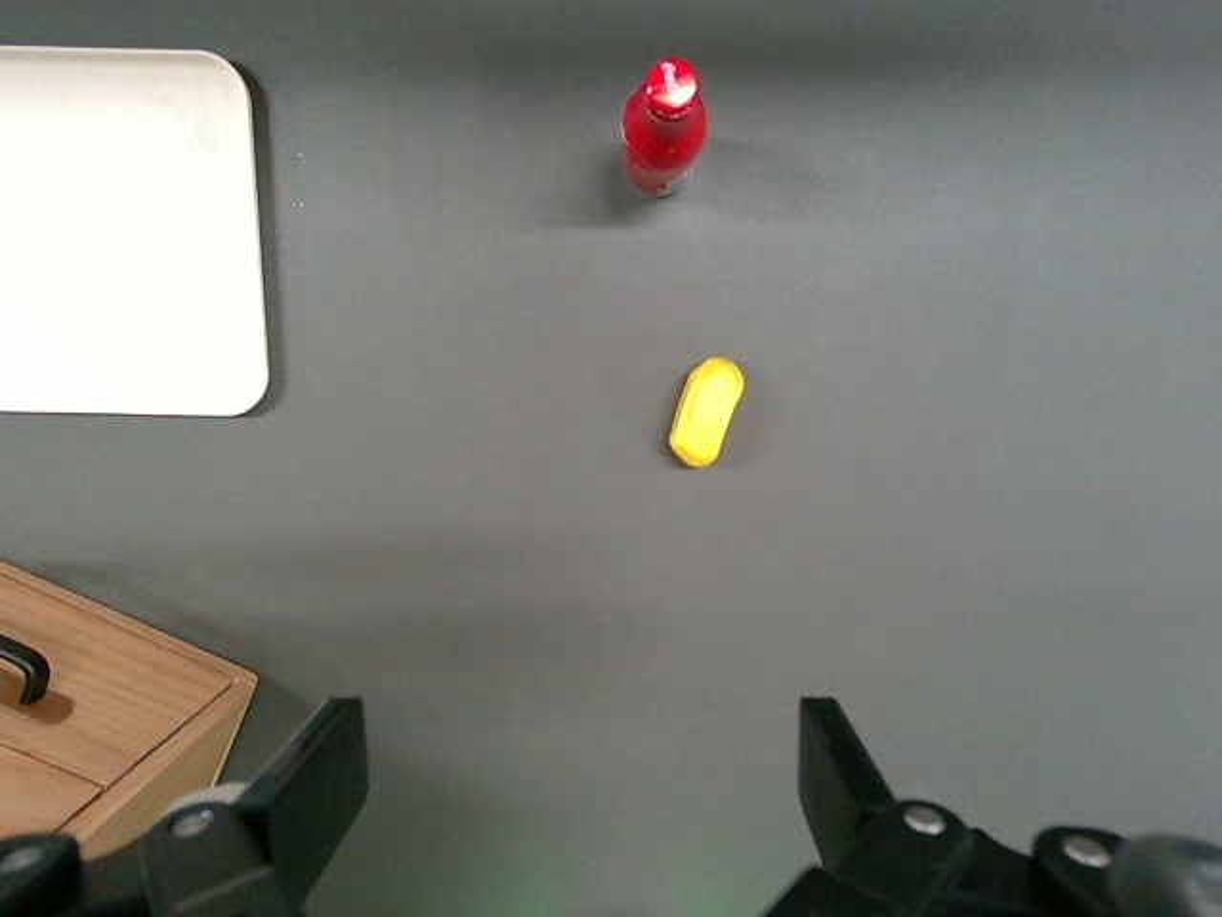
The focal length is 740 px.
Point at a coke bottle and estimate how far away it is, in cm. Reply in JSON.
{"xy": [663, 130], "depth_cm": 42.3}
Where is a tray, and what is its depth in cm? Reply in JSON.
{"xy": [115, 230], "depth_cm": 55.0}
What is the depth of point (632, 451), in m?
0.585
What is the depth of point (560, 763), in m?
0.635
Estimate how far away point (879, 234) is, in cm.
55.4
